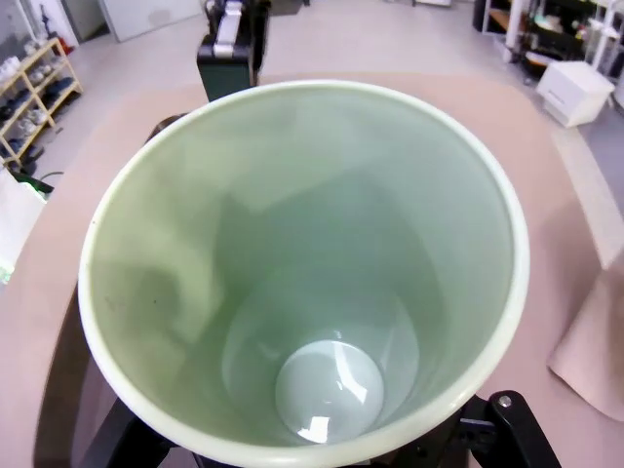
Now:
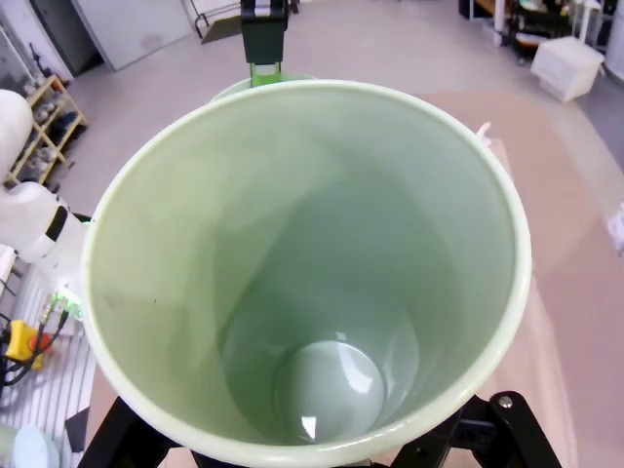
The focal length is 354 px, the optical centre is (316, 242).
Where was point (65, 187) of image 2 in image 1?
[49, 152]
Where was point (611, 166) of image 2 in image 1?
[608, 198]
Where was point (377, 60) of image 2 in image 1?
[380, 61]
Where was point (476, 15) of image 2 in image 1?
[489, 29]
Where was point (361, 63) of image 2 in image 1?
[362, 62]
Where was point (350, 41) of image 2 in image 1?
[356, 39]
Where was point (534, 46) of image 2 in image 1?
[543, 66]
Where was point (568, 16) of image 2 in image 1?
[583, 40]
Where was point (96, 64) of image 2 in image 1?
[102, 34]
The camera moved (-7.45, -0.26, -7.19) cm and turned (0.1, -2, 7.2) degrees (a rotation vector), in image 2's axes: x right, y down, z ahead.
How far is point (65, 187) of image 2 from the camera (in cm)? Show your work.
Same point in image 1: (49, 152)
Lens distortion: too large to triangulate
Depth by eye ≈ 212.8 cm
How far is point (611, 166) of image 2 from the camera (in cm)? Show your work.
Same point in image 1: (608, 198)
Lens distortion: too large to triangulate
Depth by eye ≈ 134.5 cm
